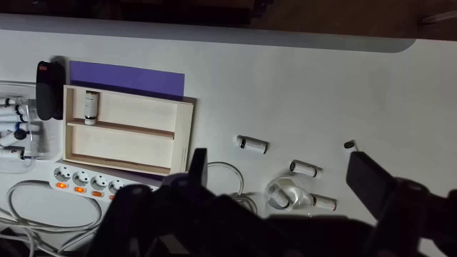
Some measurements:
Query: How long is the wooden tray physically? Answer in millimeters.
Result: 285 mm.
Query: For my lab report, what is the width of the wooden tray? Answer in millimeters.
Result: Roughly 182 mm.
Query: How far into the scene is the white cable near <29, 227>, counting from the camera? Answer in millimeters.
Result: The depth is 681 mm.
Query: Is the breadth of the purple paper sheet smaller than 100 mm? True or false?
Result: true
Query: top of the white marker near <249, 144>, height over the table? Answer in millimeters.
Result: It reaches 18 mm.
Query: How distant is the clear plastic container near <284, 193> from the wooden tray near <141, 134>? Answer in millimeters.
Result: Around 387 mm, point to point.
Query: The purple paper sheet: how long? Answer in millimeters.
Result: Maybe 254 mm.
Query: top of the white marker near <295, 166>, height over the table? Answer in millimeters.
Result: Its top is 19 mm up.
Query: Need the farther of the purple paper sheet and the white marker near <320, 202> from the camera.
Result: Probably the white marker.
